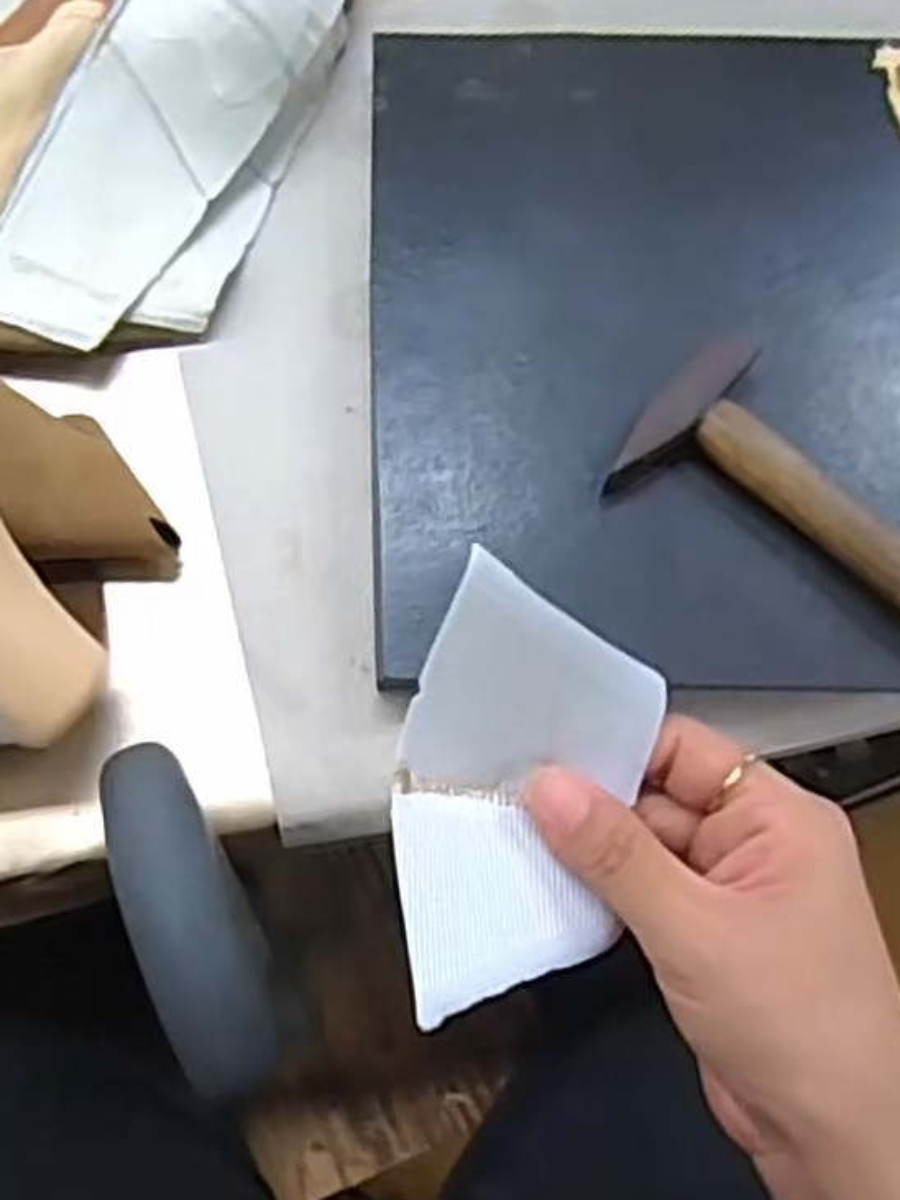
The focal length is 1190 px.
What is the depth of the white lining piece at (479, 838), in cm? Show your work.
Edge pixels: (516, 575), (421, 1032)
Real size: about 11.5 cm
Apparent size = sqrt((516 - 421)^2 + (1032 - 575)^2) = 467 px
Depth = focal length * real size / apparent size = 1190 * 11.5 / 467 = 29.3 cm
